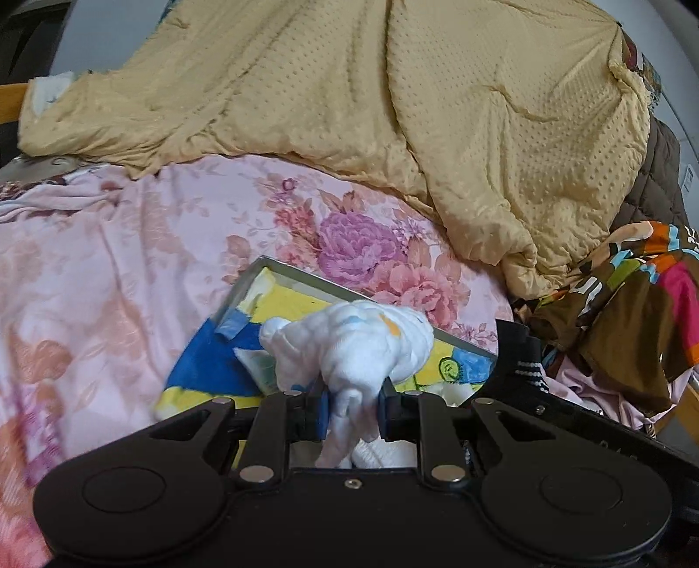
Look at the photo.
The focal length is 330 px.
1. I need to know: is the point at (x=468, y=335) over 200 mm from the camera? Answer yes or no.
yes
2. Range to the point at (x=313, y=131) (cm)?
approximately 45.7 cm
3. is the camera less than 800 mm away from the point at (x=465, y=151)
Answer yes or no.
yes
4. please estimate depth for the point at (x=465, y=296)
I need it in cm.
approximately 49.9 cm
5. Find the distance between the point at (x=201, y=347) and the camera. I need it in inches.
approximately 8.9 in
